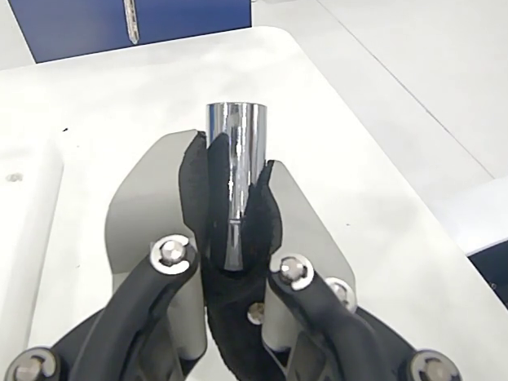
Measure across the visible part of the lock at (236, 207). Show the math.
Physical span ≈ 5.0 cm
Edges: (236, 102), (236, 271)
Apparent span = 271 - 102 = 169 px
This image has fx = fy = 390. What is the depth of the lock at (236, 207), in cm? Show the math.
Depth = focal length × physical span / apparent span = 390 × 5.0 / 169 = 11.5 cm
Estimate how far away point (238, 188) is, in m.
0.116
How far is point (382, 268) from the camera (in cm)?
33.6
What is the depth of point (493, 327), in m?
0.294
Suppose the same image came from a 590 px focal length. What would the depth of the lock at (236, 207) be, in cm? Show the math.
Depth = focal length × physical span / apparent span = 590 × 5.0 / 169 = 17.5 cm
